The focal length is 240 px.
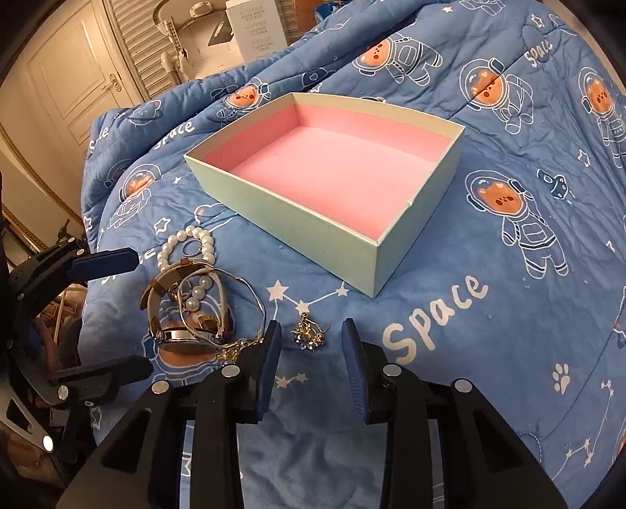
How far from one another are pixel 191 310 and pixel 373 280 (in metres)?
0.12

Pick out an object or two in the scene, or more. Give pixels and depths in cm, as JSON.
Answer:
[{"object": "blue quilt", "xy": [489, 313], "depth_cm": 11.0}, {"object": "pink-lined box", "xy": [376, 270], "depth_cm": 10.7}]

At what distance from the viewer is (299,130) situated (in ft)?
0.85

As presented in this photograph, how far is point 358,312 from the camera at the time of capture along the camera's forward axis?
5.10 inches

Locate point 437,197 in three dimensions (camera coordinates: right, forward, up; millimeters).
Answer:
(85, 145, 46)

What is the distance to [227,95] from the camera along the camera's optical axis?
287mm

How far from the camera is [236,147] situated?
22.2 cm

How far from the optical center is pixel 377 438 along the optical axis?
0.295 ft

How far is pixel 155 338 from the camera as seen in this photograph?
0.362ft

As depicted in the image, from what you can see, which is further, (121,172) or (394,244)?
(121,172)

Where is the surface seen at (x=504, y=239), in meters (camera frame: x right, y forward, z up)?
(0.137, 0.131, 0.018)

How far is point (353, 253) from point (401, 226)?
0.03m

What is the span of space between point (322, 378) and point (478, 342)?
0.09 meters

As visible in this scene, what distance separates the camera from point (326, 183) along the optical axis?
194mm

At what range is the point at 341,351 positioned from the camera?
0.12m

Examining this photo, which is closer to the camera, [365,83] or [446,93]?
[446,93]

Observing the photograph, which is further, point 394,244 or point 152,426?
point 394,244

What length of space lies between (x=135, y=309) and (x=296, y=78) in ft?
1.10
